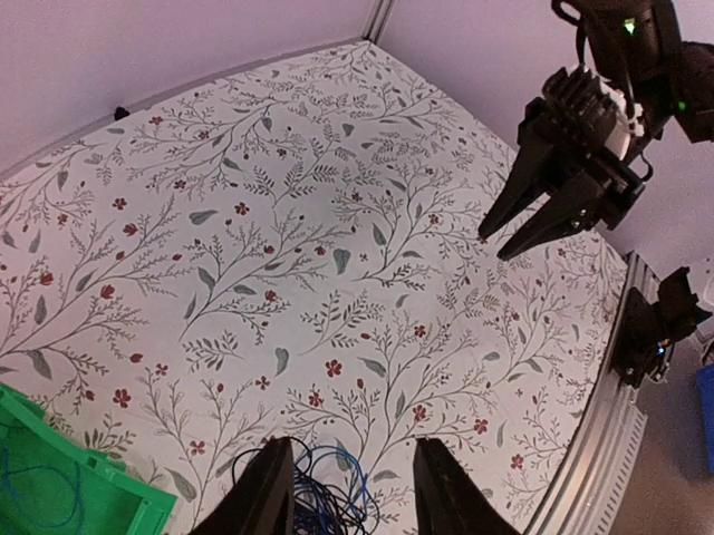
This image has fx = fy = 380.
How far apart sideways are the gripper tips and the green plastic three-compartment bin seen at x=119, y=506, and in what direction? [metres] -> left 0.192
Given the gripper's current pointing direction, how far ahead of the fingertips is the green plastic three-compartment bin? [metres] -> 0.055
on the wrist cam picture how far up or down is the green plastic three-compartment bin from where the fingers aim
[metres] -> down 0.191
